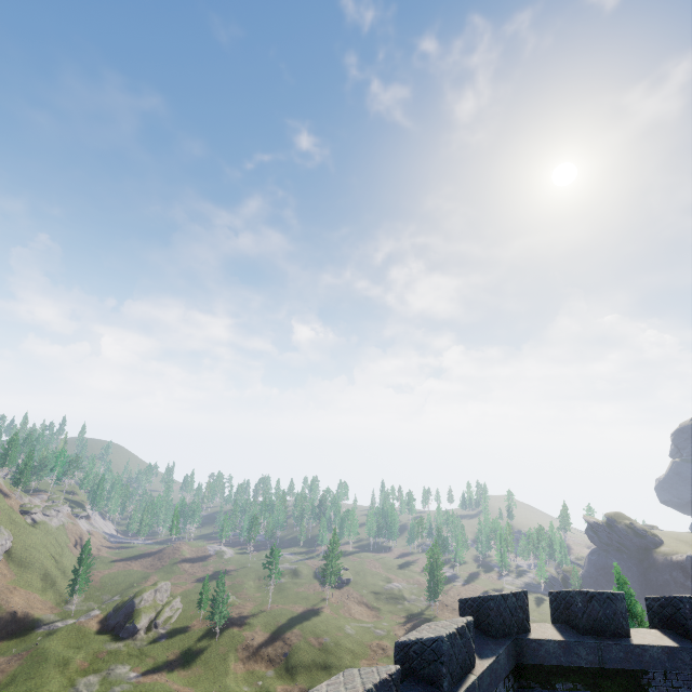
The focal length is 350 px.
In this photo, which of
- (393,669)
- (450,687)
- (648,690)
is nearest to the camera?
(393,669)

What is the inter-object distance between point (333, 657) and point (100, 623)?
42214 mm

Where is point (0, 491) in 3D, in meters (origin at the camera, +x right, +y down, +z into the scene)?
(-78.44, 33.02, 78.56)

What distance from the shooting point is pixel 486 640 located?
28.3 feet

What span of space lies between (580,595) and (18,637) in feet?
289

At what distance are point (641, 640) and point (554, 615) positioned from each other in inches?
79.2

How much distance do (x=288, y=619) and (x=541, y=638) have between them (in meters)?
78.2

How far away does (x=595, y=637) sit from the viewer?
30.0ft

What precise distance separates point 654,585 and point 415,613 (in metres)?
52.5

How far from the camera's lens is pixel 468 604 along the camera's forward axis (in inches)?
376

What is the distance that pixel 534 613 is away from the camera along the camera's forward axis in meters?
78.0

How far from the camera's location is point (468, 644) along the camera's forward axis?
7469 mm

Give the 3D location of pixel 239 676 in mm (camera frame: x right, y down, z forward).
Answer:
(-17016, 52776, 55281)

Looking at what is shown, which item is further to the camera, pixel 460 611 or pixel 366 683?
pixel 460 611

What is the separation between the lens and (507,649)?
8438 mm

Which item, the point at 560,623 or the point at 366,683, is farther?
the point at 560,623

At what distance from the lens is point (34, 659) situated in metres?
51.3

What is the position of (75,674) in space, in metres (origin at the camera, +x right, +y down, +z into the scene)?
(-39.41, 47.75, 50.34)

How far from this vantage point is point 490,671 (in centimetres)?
763

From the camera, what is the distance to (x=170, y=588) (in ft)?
246

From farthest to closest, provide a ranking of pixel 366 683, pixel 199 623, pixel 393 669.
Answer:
pixel 199 623 > pixel 393 669 > pixel 366 683

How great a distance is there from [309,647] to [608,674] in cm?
7074

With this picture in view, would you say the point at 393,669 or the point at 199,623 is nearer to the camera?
the point at 393,669
